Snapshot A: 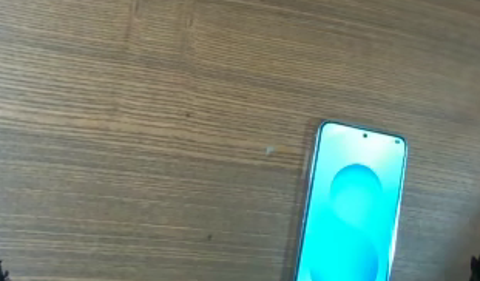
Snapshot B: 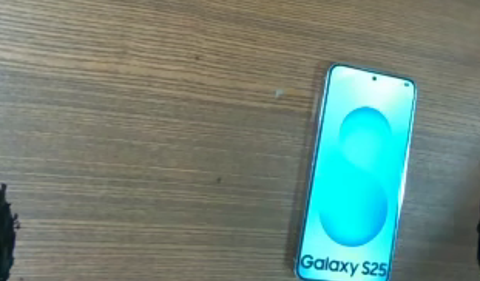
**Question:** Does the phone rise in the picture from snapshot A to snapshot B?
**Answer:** yes

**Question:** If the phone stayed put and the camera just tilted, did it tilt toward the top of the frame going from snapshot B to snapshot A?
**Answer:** yes

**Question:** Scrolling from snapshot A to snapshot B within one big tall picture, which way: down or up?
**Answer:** down

